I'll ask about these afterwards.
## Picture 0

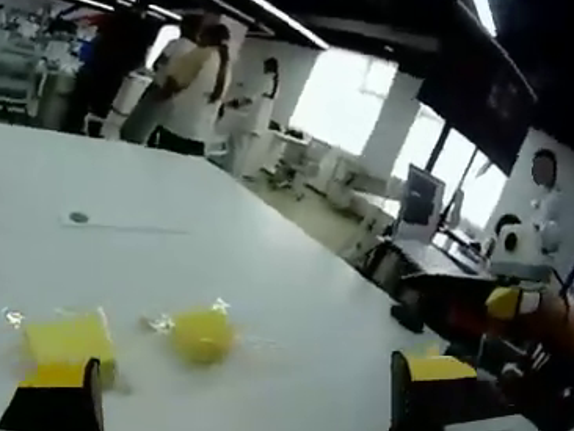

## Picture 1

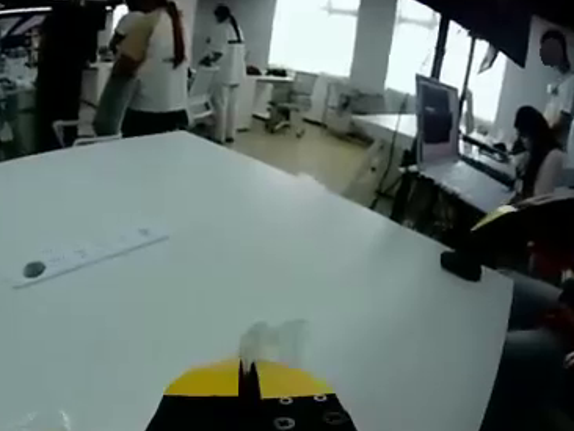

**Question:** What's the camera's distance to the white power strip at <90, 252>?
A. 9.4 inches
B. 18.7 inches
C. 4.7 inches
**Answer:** B.

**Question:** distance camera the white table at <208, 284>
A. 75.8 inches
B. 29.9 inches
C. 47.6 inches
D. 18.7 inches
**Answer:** D.

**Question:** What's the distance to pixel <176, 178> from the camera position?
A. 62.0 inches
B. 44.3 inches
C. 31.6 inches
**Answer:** C.

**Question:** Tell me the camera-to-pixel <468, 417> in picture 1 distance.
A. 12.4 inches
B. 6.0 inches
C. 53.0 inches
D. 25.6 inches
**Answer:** A.

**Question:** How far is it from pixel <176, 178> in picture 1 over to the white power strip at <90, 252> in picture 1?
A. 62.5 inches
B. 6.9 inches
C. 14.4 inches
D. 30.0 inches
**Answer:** C.

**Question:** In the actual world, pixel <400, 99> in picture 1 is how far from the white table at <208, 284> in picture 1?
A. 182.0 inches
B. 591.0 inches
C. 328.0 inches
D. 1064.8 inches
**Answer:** A.

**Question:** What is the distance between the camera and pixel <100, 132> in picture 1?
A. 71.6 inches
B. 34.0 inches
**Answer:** A.

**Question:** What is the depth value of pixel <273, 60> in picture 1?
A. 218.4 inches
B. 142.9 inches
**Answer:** A.

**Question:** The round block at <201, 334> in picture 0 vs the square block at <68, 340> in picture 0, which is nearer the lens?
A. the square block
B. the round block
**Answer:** A.

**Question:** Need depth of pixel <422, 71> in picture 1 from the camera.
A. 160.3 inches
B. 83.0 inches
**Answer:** A.

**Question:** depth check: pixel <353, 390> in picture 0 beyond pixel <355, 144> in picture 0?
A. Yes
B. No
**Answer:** B.

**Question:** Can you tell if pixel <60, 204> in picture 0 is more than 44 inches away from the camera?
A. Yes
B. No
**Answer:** B.

